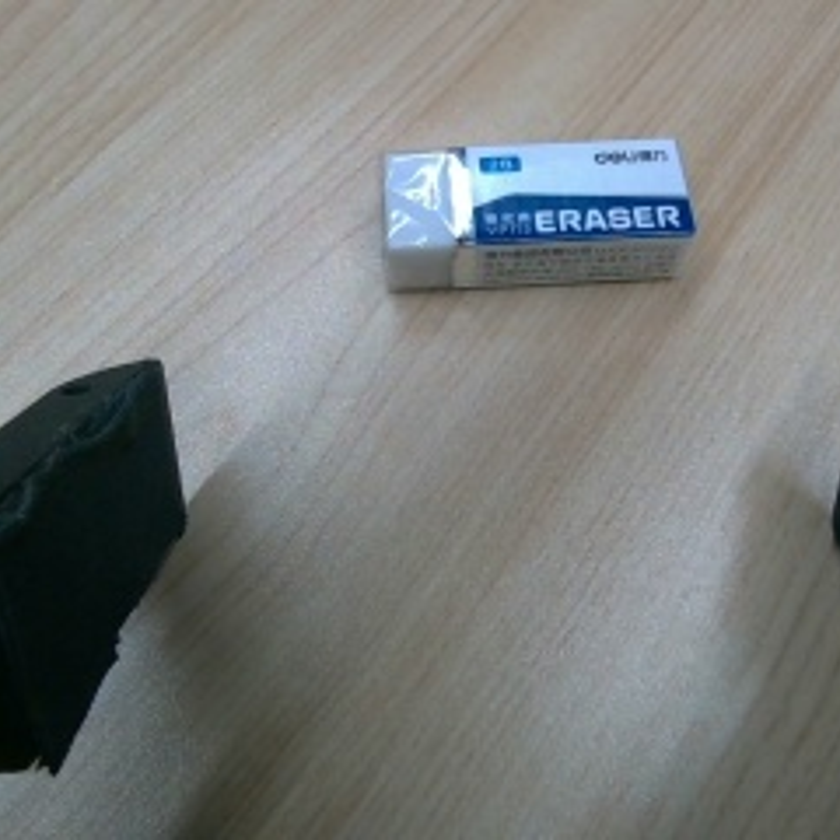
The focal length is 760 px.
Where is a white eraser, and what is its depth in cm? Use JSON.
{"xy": [537, 215], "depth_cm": 10.4}
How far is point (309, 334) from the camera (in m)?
0.109
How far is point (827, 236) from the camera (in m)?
0.118
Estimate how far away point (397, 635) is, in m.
0.093
